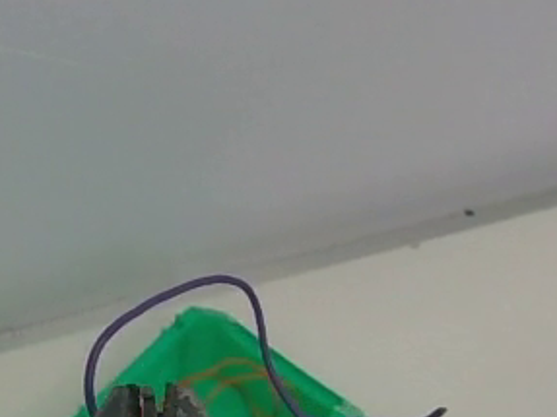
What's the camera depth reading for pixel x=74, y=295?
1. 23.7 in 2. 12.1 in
1.
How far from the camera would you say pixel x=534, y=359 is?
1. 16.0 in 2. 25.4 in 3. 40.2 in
2.
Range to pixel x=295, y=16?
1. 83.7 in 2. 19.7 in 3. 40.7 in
2.
